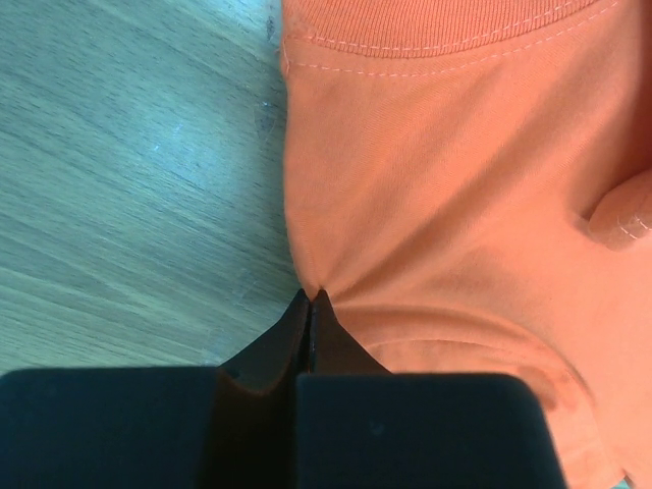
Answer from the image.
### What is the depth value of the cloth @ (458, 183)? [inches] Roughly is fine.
About 5 inches.

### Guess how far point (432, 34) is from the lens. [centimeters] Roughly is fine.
Close to 11 centimeters.

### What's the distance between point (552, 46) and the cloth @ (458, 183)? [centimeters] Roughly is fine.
roughly 5 centimeters

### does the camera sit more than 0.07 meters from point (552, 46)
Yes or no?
Yes

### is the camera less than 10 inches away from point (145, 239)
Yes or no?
Yes

